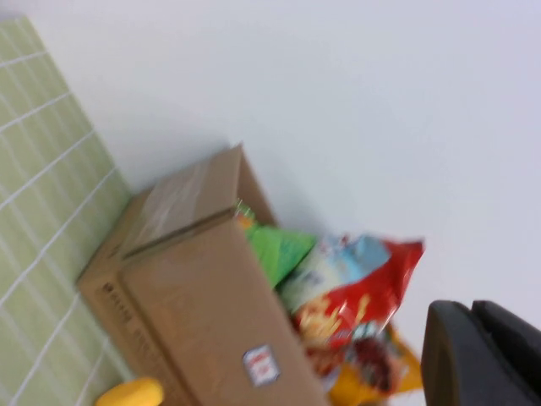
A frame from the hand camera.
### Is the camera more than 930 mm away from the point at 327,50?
nope

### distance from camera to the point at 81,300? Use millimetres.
430

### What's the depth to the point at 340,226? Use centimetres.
63.8

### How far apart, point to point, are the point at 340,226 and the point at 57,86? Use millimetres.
361

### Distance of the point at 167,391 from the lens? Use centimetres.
46.5

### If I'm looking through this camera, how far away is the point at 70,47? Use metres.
0.559

